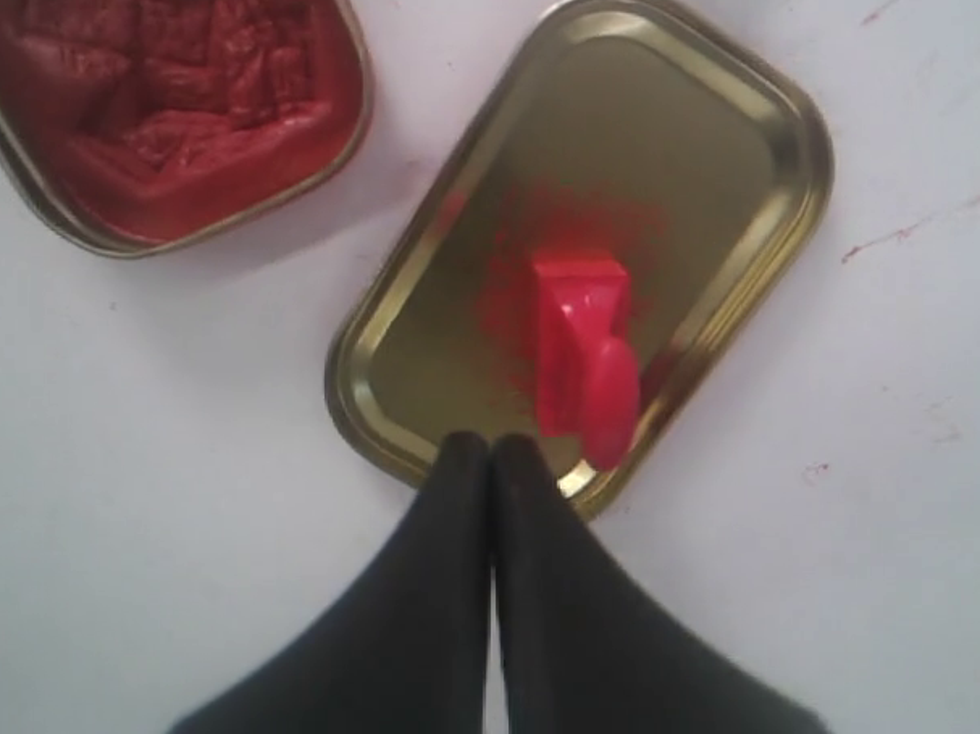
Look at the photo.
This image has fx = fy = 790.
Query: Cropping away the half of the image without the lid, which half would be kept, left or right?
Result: right
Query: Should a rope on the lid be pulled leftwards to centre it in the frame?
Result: yes
